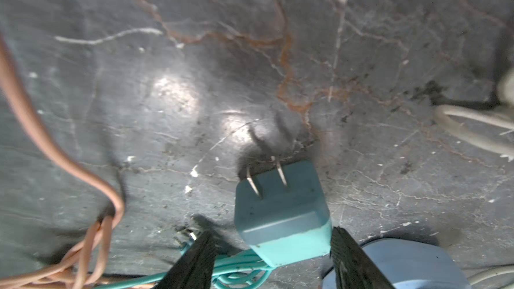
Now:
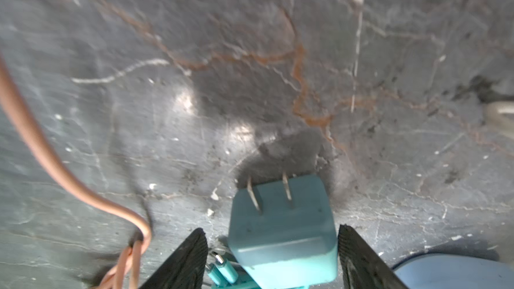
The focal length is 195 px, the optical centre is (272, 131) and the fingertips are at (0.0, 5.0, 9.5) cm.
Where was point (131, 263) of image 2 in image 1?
[99, 240]
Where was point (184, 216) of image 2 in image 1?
[160, 192]
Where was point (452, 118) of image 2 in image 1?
[410, 115]
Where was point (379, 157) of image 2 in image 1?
[349, 146]
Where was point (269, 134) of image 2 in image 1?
[253, 115]
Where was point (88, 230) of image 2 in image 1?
[52, 202]
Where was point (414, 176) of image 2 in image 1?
[376, 165]
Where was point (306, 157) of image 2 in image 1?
[285, 141]
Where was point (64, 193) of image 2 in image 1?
[29, 159]
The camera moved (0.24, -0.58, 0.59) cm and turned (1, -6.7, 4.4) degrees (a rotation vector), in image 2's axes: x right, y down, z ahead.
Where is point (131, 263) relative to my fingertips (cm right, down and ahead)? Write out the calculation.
Match in image 1: (99, 240)
Lens distortion: small, but non-square pixels can throw off triangulation
Depth by eye ≈ 11.3 cm
Right of the camera ≈ -8.2 cm
Down from the camera ≈ 7.2 cm
Offset = (right, down, depth) - fingertips = (-8.2, 7.2, 11.3) - (0.0, 5.0, 9.5) = (-8.2, 2.2, 1.8) cm
Is that point where the fingertips would close? no
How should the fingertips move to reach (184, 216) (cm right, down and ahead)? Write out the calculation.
Match in image 1: (160, 192)
Lens distortion: small, but non-square pixels can throw off triangulation
Depth by eye ≈ 10.2 cm
Right of the camera ≈ -4.6 cm
Down from the camera ≈ 4.1 cm
Offset = (right, down, depth) - fingertips = (-4.6, 4.1, 10.2) - (0.0, 5.0, 9.5) = (-4.6, -0.9, 0.7) cm
Is that point where the fingertips would close? maybe
